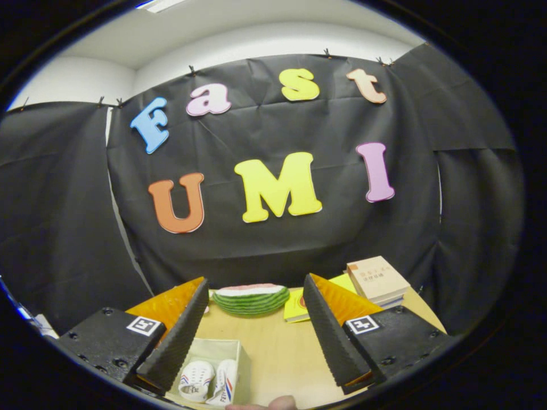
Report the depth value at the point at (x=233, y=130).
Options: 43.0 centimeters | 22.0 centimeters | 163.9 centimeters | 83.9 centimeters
83.9 centimeters
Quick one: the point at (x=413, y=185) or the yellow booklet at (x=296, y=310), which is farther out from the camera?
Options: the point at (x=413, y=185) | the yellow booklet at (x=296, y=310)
the point at (x=413, y=185)
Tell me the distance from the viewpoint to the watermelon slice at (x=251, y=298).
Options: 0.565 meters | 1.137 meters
0.565 meters
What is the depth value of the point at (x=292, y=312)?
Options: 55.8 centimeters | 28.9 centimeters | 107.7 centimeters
55.8 centimeters
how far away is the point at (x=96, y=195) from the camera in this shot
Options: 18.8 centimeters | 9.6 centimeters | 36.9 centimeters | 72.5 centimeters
72.5 centimeters
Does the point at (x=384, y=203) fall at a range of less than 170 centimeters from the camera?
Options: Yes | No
Yes
